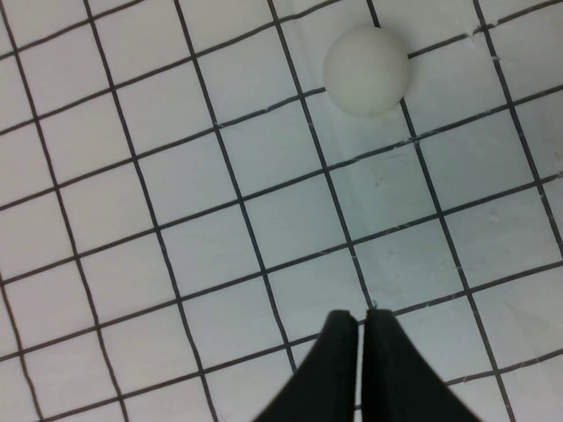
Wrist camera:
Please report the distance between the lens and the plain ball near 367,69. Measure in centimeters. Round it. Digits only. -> 24
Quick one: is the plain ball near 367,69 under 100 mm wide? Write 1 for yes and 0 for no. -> 1
